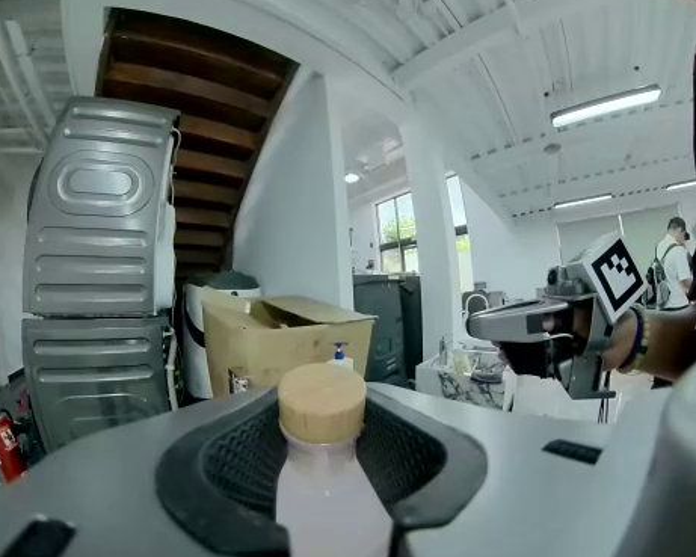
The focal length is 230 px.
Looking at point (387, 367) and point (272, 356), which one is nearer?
point (272, 356)

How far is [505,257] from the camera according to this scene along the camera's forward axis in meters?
5.095

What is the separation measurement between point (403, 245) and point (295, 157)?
333.0cm

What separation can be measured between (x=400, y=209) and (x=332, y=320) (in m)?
4.052

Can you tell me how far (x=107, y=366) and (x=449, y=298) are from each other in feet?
6.125

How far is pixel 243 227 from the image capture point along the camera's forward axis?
83.96 inches

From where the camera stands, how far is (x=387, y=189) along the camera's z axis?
4.042m

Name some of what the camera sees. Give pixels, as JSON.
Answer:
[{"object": "pale translucent bottle", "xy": [322, 506]}]

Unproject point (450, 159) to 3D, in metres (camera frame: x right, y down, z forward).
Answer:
(1.232, -1.376, 2.442)

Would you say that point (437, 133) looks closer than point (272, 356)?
No

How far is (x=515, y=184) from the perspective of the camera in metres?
3.503

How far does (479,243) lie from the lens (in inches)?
207.70

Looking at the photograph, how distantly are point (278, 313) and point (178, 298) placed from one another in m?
1.036

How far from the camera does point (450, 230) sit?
65.62 inches

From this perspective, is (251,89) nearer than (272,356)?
No

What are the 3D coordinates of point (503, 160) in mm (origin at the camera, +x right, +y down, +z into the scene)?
(2127, -1544, 2638)

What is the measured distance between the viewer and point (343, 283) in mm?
1160

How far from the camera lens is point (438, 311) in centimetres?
164.2
